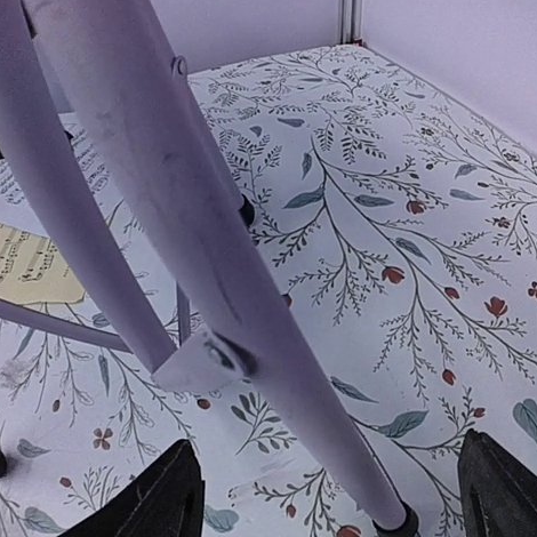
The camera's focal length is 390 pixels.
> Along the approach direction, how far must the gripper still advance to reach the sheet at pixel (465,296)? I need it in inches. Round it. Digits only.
6
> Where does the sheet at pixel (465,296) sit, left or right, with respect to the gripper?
right
